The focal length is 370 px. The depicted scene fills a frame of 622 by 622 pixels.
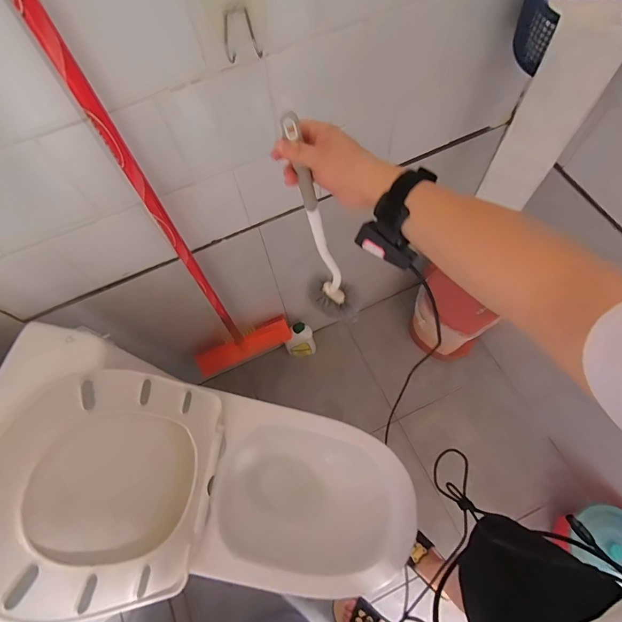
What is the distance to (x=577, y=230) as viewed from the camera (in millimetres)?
759

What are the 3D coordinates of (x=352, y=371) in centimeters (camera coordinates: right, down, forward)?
(14.3, 20.8, 128.9)

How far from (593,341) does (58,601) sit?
2.185 ft

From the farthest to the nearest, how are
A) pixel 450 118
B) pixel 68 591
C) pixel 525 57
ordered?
pixel 450 118, pixel 525 57, pixel 68 591

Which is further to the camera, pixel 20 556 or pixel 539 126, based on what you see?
pixel 539 126

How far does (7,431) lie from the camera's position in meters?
0.441

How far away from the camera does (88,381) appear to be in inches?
21.22

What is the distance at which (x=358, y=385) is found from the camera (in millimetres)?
1279

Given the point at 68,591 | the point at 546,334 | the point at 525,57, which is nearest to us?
the point at 546,334

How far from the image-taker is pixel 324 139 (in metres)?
0.390

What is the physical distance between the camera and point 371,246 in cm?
42.4

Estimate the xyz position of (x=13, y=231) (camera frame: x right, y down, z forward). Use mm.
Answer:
(-419, -112, 523)

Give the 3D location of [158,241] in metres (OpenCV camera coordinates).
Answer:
(-0.264, -0.120, 0.646)

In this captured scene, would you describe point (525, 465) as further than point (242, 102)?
Yes

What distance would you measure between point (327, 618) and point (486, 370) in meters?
0.851

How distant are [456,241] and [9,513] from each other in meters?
0.580

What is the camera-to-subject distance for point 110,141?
439 mm

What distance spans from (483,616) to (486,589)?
0.123ft

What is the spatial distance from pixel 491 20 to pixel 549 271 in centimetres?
62.2

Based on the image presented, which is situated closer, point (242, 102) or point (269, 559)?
point (242, 102)

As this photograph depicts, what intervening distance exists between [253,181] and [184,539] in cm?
67.3

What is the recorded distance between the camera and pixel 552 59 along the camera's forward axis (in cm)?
51.0

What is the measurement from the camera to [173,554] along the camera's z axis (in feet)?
2.212
